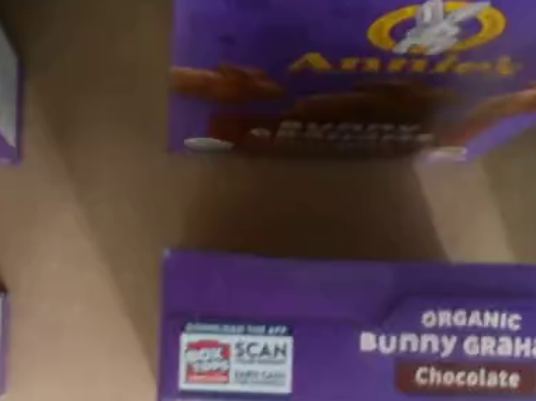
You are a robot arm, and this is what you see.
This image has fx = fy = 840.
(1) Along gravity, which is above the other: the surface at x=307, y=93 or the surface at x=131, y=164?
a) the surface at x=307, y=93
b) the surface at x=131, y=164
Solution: a
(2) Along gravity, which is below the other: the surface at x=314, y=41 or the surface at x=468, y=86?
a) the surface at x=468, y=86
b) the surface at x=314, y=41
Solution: a
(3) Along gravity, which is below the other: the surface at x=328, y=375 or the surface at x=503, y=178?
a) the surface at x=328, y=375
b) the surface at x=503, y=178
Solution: b
